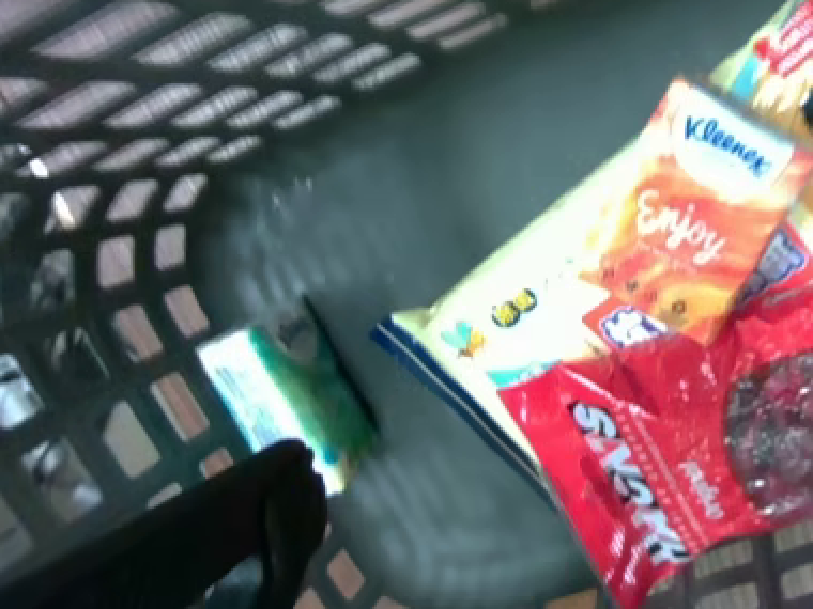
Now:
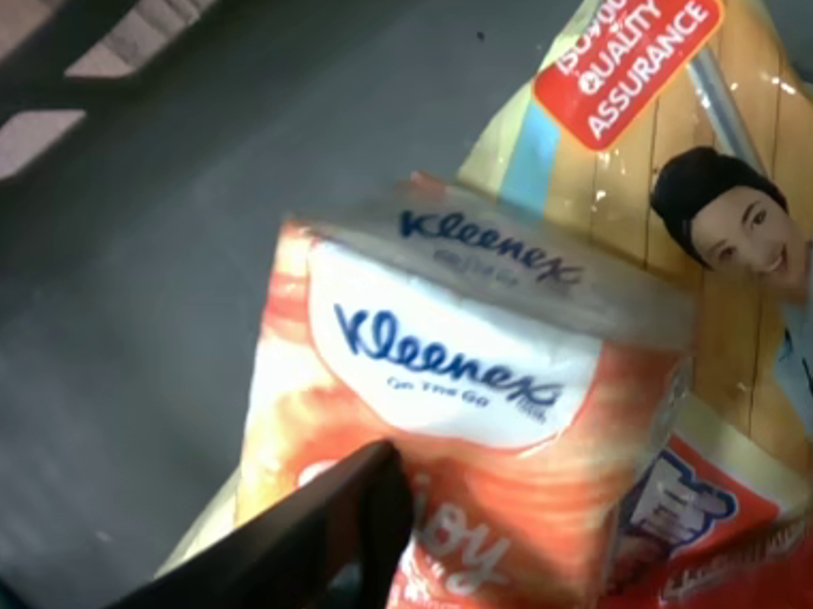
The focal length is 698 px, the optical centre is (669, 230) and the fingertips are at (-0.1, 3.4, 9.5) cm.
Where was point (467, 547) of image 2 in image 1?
[706, 241]
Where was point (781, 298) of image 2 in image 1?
out of view
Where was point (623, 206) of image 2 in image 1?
[786, 105]
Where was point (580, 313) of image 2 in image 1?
[785, 134]
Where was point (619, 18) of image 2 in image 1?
[801, 20]
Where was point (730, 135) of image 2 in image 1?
out of view
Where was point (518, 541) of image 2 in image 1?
[730, 239]
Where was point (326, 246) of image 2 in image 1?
[691, 91]
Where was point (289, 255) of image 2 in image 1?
[673, 93]
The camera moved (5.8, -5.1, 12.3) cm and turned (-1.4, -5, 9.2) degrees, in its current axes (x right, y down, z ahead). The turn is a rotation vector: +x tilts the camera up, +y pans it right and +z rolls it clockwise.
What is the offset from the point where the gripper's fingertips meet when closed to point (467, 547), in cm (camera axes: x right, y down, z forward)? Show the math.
Same point in image 1: (706, 241)
Lens distortion: small
Corrected for the turn = (706, 241) rotated by (1.4, 5, -9.2) degrees = (767, 213)
Parallax in y = 213 − 547 = -334 px
Pixels from centre = 213 − 230 = -17 px
Depth = (focal length × move down − pixels from centre × move ahead) ÷ parallax = (698 × (-5.1) − (-17) × 12.3) ÷ (-334) = (-3559.8 − (-209.1)) ÷ (-334) = -3350.7 ÷ (-334) = 10.0 cm
Right of the camera = (x − centre x) × depth ÷ focal length = (467 − 669) × 10.0 ÷ 698 = -2.9 cm
Down from the camera = (y − centre y) × depth ÷ focal length = (547 − 230) × 10.0 ÷ 698 = 4.5 cm
Offset = (right, down, depth) − fingertips = (-2.9, 4.5, 10.0) − (-0.1, 3.4, 9.5) = (-2.8, 1.1, 0.5) cm
If I closed now, would that point be between the fingertips? maybe
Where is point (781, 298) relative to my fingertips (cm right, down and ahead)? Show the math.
Same point in image 1: out of view, so can't triangulate
Depth by eye ≈ 10.5 cm
Right of the camera = (x − centre x) × depth ÷ focal length = (781 − 669) × 10.5 ÷ 698 = 1.7 cm
Down from the camera = (y − centre y) × depth ÷ focal length = (298 − 230) × 10.5 ÷ 698 = 1.0 cm
Offset = (right, down, depth) − fingertips = (1.7, 1.0, 10.5) − (-0.1, 3.4, 9.5) = (1.8, -2.4, 1.0) cm
If I closed now, would that point be between the fingertips? no
